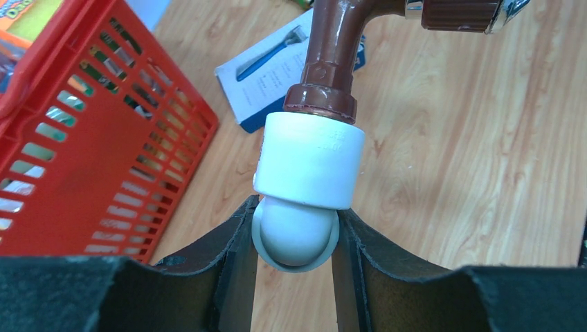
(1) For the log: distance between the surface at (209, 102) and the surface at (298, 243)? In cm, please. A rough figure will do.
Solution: Approx. 42 cm
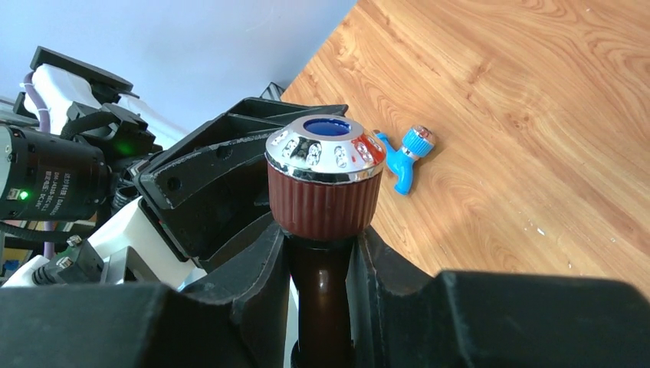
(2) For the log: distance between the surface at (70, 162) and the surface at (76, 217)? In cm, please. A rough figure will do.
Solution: Approx. 4 cm
